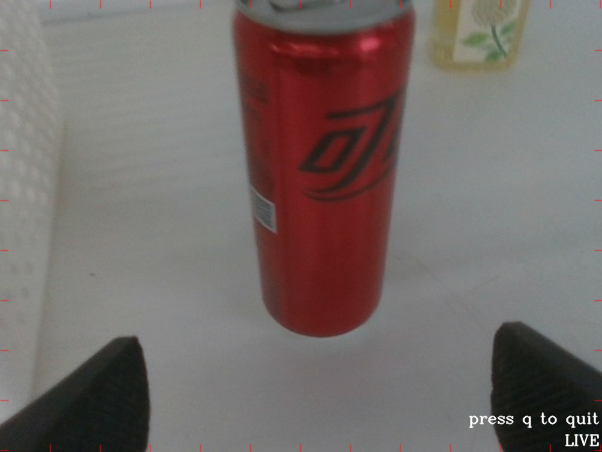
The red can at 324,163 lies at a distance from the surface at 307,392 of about 9.9 cm.
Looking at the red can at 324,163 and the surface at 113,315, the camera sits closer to the red can at 324,163.
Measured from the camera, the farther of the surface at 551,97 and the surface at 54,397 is the surface at 551,97.
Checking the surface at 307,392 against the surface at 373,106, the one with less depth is the surface at 373,106.
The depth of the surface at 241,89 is 17.7 cm.
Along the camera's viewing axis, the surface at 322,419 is 21.8 cm out.
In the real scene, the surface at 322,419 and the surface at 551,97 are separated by 28.4 cm, point to point.
